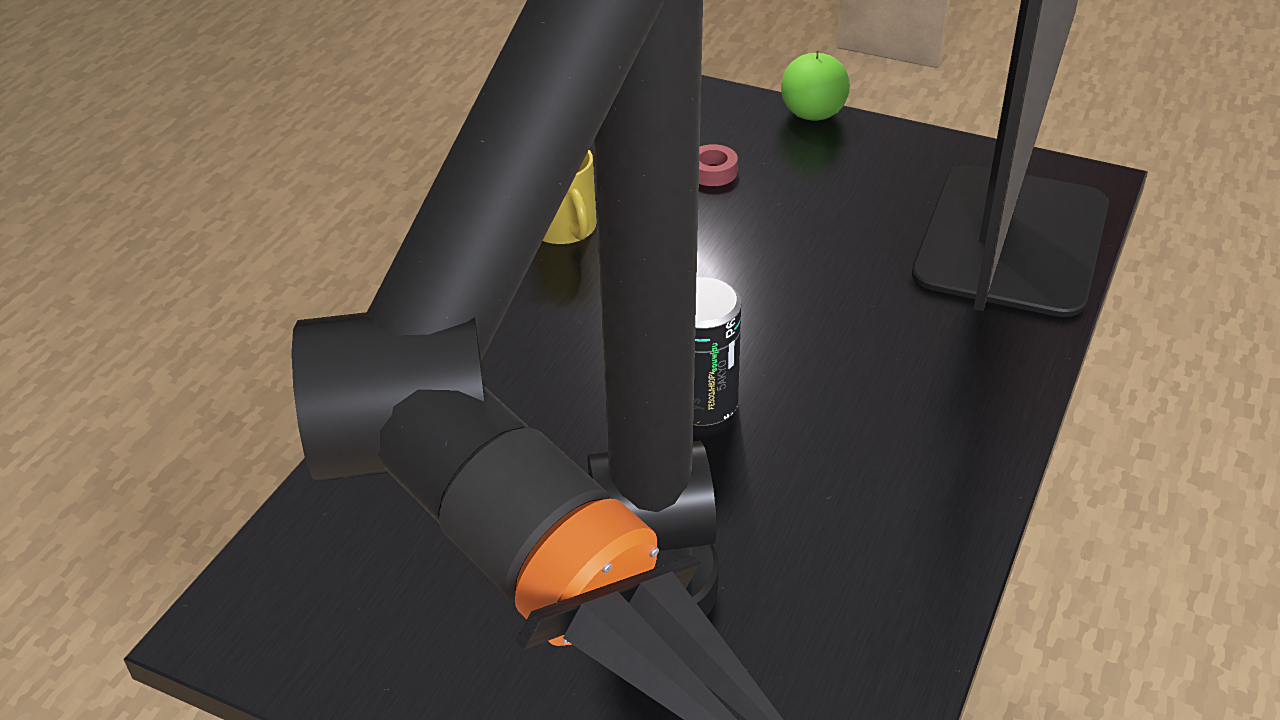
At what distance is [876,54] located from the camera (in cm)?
307.2

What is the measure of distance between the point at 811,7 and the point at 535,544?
2875mm

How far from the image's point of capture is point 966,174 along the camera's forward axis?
146.9 cm

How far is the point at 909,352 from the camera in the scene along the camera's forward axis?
1.27m

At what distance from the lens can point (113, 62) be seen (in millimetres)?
3146

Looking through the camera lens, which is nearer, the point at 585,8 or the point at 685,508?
the point at 585,8

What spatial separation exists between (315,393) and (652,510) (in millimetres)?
396

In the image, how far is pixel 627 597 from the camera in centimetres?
58.5

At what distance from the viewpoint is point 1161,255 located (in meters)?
2.51

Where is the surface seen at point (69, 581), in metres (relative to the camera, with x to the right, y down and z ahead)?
(-0.839, 0.326, 2.000)

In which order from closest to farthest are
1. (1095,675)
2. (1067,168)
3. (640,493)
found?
1. (640,493)
2. (1067,168)
3. (1095,675)

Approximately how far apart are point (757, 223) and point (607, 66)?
0.80 meters

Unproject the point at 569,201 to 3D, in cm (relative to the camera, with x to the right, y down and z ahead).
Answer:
(-7.1, -16.1, 137.8)

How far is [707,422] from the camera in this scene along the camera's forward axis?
1.20 m

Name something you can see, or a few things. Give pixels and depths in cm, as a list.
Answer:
- monitor (1045, 208): 142.0 cm

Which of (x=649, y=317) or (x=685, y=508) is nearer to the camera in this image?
(x=649, y=317)

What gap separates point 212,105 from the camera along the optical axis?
117.80 inches

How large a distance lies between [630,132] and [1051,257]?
2.489 ft
